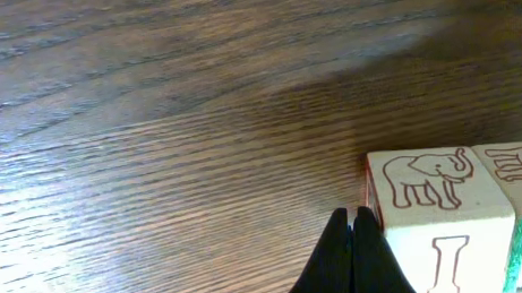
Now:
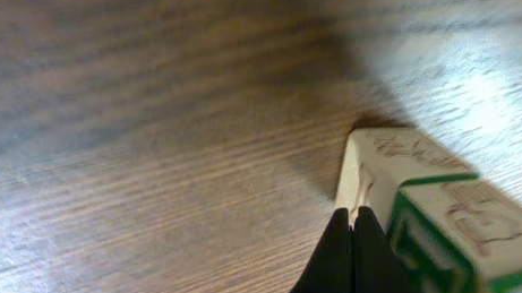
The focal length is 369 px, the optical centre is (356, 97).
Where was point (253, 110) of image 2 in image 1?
[336, 87]
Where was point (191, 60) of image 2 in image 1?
[280, 27]
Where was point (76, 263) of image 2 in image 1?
[142, 239]
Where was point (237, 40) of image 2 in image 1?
[329, 7]
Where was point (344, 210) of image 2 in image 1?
on the gripper
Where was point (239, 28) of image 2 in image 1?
out of view
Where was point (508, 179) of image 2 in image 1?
out of view
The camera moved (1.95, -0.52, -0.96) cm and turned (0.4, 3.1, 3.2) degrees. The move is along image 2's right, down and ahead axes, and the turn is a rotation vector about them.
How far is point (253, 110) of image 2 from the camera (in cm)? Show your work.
Match in image 1: (336, 87)
Lens distortion: small
Without the rotation = (336, 87) rotated by (-0.4, -3.1, -3.2) degrees = (315, 91)
Disparity in x = 315 − 253 = 62 px
Pixels from centre = 315 − 356 = -41 px
Depth = (focal length × move right − pixels from centre × move ahead) ÷ disparity = (369 × 1.95 − (-41) × (-0.96)) ÷ 62 = (719.55 − 39.36) ÷ 62 = 680.19 ÷ 62 = 11.0 cm
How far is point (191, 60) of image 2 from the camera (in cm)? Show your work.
Match in image 1: (280, 27)
Lens distortion: small
Without the rotation = (280, 27) rotated by (-0.4, -3.1, -3.2) degrees = (255, 34)
Disparity in x = 255 − 191 = 64 px
Pixels from centre = 255 − 356 = -101 px
Depth = (focal length × move right − pixels from centre × move ahead) ÷ disparity = (369 × 1.95 − (-101) × (-0.96)) ÷ 64 = (719.55 − 96.96) ÷ 64 = 622.59 ÷ 64 = 9.7 cm
